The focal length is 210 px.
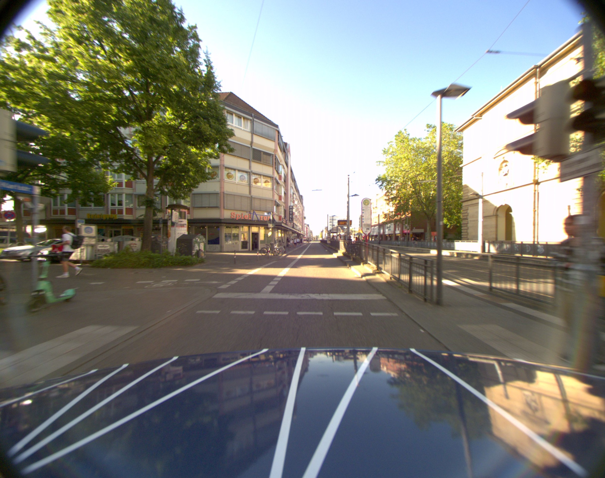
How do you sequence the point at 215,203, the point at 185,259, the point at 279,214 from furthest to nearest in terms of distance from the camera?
the point at 279,214 → the point at 215,203 → the point at 185,259

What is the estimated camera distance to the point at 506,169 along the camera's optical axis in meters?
20.9

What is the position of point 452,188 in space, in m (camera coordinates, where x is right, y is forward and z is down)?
(22.12, 31.48, -7.74)

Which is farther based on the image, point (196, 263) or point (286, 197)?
point (286, 197)

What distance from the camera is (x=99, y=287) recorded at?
716cm

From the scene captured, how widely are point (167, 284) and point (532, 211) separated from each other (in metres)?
27.2

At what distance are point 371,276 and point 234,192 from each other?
2012 centimetres

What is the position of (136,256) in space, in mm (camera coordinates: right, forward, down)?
(-9157, 11637, 834)

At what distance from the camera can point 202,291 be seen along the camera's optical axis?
665 centimetres

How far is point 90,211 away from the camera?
2402 cm

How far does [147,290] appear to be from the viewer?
6.76 m

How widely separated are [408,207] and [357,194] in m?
24.8

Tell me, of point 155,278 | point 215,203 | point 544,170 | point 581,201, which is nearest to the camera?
point 544,170

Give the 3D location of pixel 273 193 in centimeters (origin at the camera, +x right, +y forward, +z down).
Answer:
(-393, 2753, -620)

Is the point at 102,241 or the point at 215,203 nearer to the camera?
the point at 102,241

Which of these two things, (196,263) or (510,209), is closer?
(196,263)

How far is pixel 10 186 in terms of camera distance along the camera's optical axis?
15930mm

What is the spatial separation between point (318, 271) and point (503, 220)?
23293mm

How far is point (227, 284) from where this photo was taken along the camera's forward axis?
7.62 m

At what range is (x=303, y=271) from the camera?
990 cm

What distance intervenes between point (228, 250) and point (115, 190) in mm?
13878

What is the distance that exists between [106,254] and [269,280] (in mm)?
10881

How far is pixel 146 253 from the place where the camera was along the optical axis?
11.9 meters
